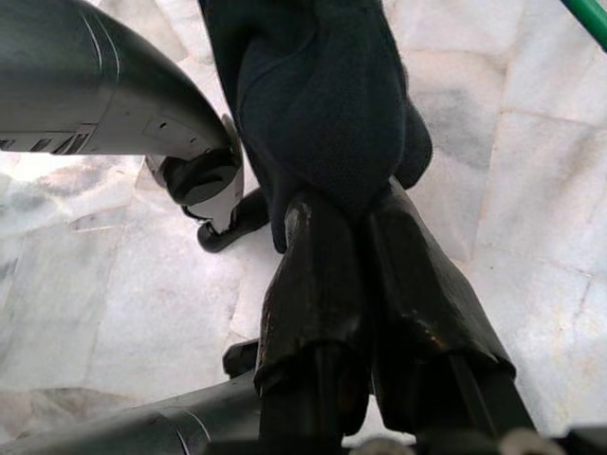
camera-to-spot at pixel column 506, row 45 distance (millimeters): 758
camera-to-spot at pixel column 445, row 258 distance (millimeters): 67
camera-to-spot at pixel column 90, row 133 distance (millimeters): 249
